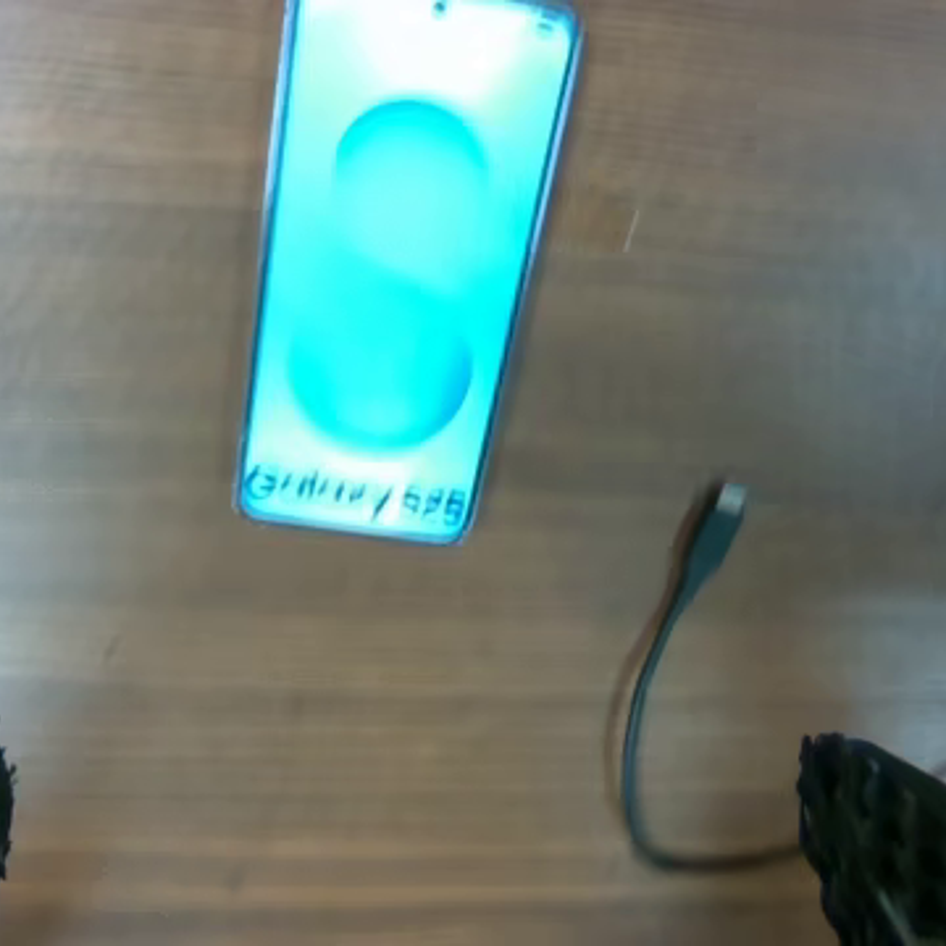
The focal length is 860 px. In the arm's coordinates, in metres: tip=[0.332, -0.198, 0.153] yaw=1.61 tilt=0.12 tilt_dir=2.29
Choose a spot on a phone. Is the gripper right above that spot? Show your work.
Phone: at (424, 95)
Going straight down, the gripper lands at: (366, 390)
Gap right in the image ≈ 0.016 m
Gap up in the image ≈ 0.076 m
Image right, in the arm's axes = (cos(yaw), sin(yaw)) = (cos(1.61), sin(1.61)) = (-0.039, 0.999)
Image up, in the arm's axes = (-sin(yaw), cos(yaw)) = (-0.999, -0.039)
Move = gap right × image right + gap up × image up = 0.016 × (-0.039, 0.999) + 0.076 × (-0.999, -0.039) = (-0.077, 0.013) m
Goal = tip + move = (0.332, -0.198) + (-0.077, 0.013) = (0.255, -0.185) m
Distance to move = √((-0.077)² + 0.013²) = 0.078 m
Lined up (within 0.02 m)? 0.078 ≥ 0.02, so no
